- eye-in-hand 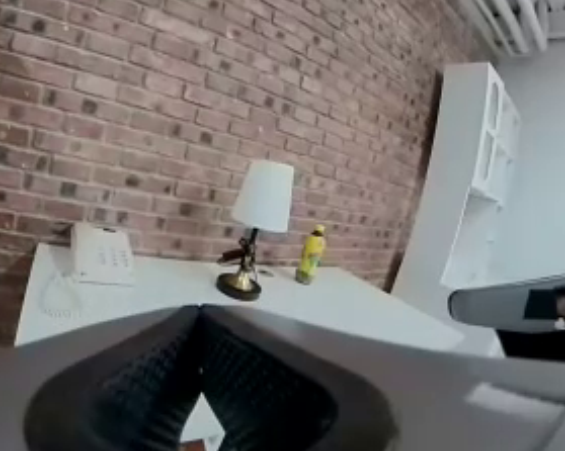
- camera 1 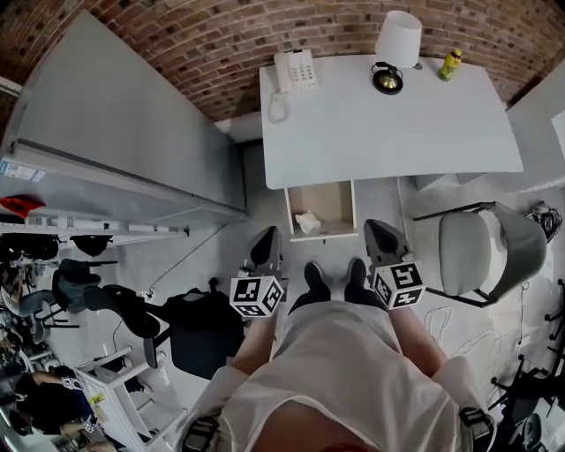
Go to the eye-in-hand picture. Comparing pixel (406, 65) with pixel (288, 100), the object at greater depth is pixel (406, 65).
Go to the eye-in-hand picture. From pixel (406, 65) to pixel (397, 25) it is 0.2 m.
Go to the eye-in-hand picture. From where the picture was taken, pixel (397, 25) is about 1.3 m away.
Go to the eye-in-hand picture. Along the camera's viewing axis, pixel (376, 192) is 1.5 m out.
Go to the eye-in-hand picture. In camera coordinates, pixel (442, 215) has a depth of 1.6 m.
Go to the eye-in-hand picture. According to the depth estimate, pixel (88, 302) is 0.5 m from the camera.
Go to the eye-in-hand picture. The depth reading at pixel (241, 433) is 0.1 m.
